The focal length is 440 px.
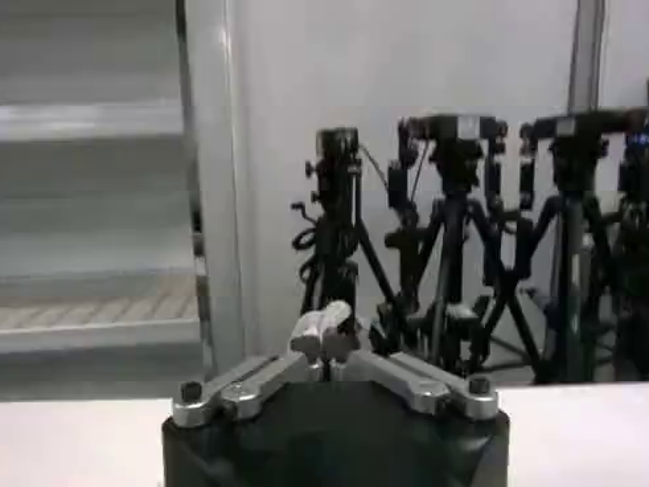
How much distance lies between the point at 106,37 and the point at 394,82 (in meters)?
0.798

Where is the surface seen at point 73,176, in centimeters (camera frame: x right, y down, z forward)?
(-62.9, -16.7, 107.2)

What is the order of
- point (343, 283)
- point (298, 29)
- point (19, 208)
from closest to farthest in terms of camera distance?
point (343, 283) → point (19, 208) → point (298, 29)

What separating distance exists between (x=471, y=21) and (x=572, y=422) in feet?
4.248

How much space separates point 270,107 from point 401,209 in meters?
0.599

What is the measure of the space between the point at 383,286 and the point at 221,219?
1.501 ft

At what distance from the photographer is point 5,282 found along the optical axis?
1.077 m

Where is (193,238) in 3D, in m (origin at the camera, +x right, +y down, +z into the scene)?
(-0.196, -0.007, 0.648)

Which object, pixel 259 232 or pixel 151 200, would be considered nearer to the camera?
pixel 151 200

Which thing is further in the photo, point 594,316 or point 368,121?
point 368,121

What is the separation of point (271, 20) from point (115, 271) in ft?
2.707

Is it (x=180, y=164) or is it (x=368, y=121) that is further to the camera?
(x=368, y=121)

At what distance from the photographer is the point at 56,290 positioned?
3.289 feet

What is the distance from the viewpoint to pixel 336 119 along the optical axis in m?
1.322

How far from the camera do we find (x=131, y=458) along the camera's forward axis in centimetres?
32.1

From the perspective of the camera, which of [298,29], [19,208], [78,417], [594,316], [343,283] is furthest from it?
[298,29]

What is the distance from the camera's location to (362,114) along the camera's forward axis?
1334mm

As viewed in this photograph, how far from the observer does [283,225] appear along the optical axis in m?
1.335

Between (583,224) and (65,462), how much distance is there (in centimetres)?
102.3

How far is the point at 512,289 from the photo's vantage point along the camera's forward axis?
1050mm

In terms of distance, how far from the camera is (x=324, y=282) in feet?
2.640

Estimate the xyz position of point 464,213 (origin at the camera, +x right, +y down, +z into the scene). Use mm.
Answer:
(297, -63, 945)

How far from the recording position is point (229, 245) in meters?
1.163
